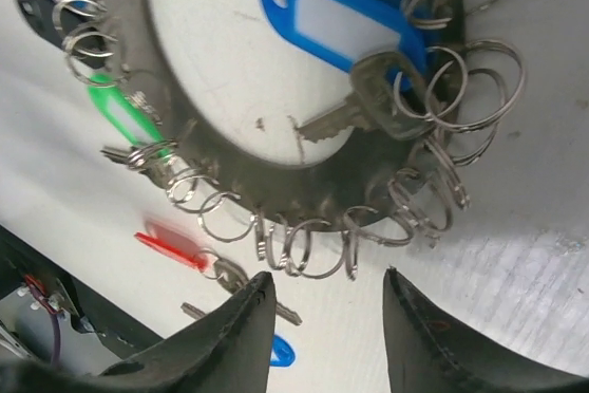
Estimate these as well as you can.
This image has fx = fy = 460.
Prompt: Euclidean distance, fingertips → the blue-tagged key at (336, 22), in centimeters?
Response: around 7.7 centimeters

